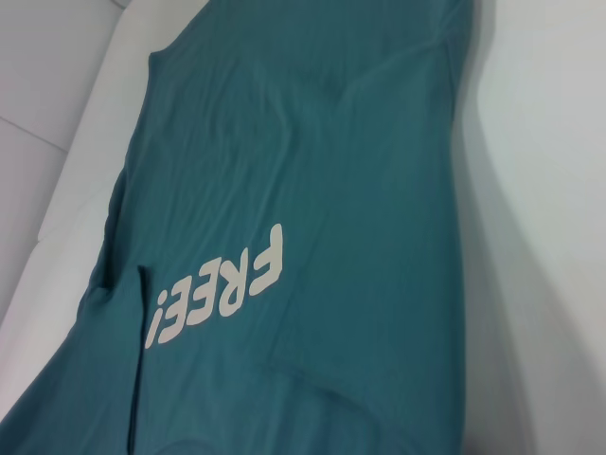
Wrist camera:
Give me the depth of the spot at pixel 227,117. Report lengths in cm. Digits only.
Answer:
56.3
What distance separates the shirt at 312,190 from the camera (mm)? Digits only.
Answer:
390
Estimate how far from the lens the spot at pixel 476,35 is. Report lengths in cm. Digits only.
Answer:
33.6
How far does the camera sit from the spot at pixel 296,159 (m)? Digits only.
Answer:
0.421
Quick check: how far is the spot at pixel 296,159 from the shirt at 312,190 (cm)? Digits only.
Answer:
4.1
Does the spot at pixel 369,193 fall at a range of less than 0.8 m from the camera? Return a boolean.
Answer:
True
